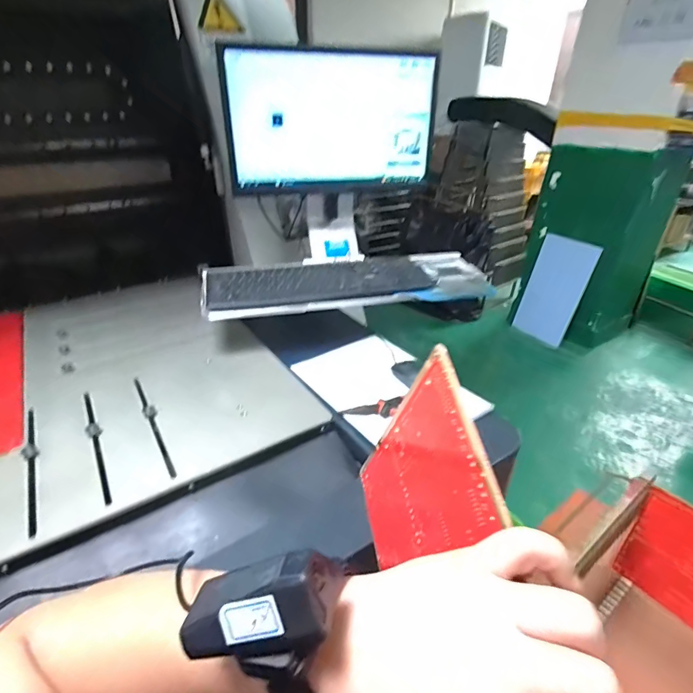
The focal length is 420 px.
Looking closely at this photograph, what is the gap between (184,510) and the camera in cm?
52.4

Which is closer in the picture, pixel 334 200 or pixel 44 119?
pixel 334 200

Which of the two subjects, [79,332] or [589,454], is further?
[589,454]

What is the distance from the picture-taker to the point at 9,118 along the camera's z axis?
41.70 inches

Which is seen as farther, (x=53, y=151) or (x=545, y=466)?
(x=545, y=466)

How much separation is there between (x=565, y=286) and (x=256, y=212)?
2.05m

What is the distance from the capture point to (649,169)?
6.561 ft

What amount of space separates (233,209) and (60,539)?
0.85 meters

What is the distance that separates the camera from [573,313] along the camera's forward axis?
2.45 metres

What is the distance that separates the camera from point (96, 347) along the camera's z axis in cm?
82.9

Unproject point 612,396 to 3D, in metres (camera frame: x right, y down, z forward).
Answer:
(1.375, 0.260, 2.144)

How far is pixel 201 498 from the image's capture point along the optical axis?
21.12 inches

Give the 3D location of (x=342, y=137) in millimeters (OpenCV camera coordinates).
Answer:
(-8, -436, 865)

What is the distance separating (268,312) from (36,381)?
16.38 inches

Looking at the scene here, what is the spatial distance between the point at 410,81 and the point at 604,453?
1687 millimetres

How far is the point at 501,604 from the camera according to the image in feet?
0.56

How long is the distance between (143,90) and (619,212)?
2228mm

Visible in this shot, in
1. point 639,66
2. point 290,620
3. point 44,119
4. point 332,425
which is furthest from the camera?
point 639,66

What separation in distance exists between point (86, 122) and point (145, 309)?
1.958 feet

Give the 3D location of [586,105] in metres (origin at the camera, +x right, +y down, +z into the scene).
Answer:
(1.253, -1.259, 2.175)

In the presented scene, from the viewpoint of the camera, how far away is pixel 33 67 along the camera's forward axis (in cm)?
104.3

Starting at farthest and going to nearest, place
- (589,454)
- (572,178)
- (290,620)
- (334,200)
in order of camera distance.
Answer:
(572,178) > (589,454) > (334,200) > (290,620)

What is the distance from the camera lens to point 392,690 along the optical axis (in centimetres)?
16.9
